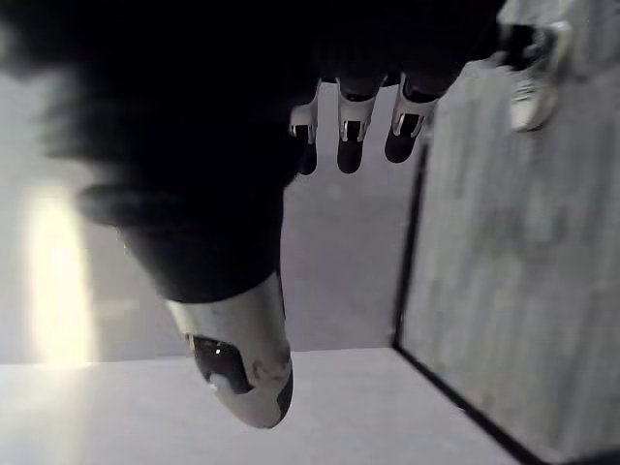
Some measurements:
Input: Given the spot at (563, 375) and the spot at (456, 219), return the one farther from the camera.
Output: The spot at (456, 219).
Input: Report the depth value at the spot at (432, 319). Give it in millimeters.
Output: 949 mm.
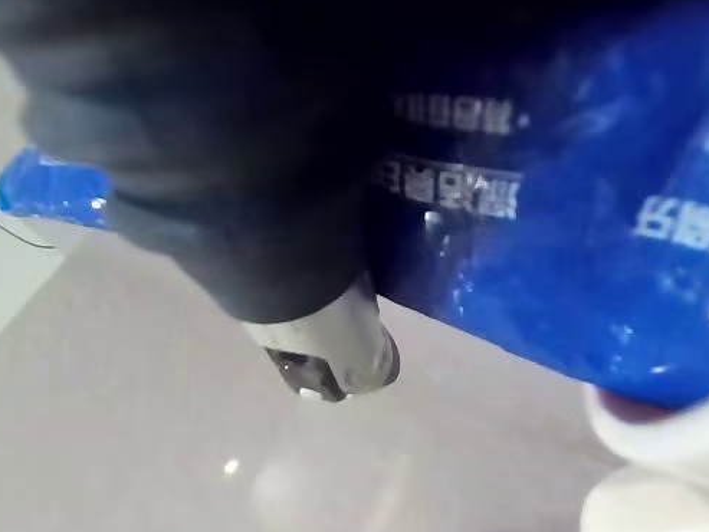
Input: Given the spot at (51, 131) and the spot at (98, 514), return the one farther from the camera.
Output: The spot at (98, 514).
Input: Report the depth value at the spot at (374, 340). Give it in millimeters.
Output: 107 mm.
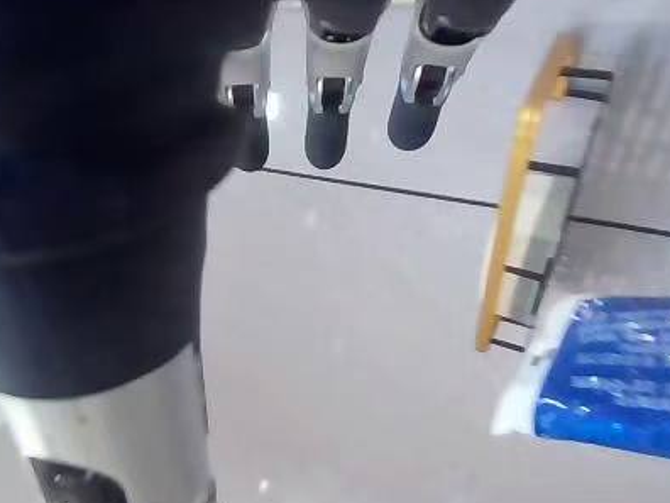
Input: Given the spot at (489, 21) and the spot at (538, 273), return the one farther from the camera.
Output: The spot at (538, 273).
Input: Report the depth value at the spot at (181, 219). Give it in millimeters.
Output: 59 mm.
